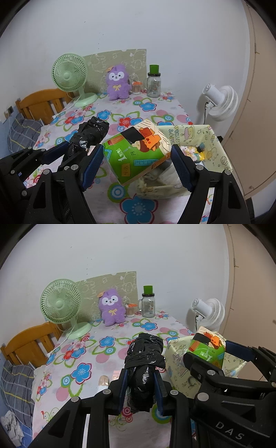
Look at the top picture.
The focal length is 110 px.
Please report the distance between the lens and the green tissue pack @ (136, 152).
Answer: 10.7 centimeters
Compute the depth of the pale fabric bin @ (212, 137) in camera coordinates.
Answer: 21.9 centimeters
Tell me the distance from the viewpoint to the spot at (147, 197).
Answer: 14.6 centimeters
Need the camera-distance difference: the spot at (66, 102) minus the spot at (109, 171).
Answer: 43.7 centimeters
The spot at (145, 201) and the spot at (87, 65): which is further from the camera?
Answer: the spot at (87, 65)
What's the z-distance of the spot at (179, 64) from the camera?
Answer: 61.5 centimeters
